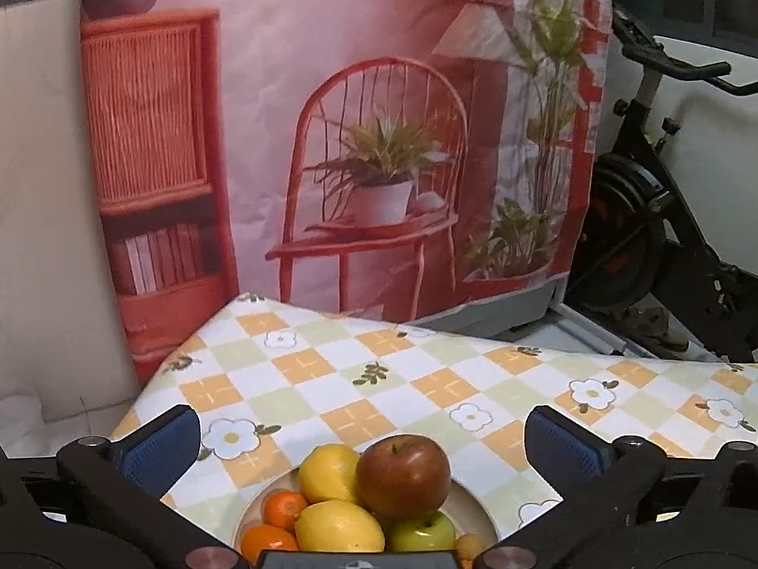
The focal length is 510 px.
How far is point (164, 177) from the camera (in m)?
0.73
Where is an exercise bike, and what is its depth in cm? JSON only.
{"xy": [627, 257], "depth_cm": 135.6}
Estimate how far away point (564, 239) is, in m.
1.36
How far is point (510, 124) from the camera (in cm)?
108.5
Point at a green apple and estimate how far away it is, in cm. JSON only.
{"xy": [409, 534], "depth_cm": 31.5}
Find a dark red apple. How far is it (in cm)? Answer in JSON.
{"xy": [402, 477], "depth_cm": 31.3}
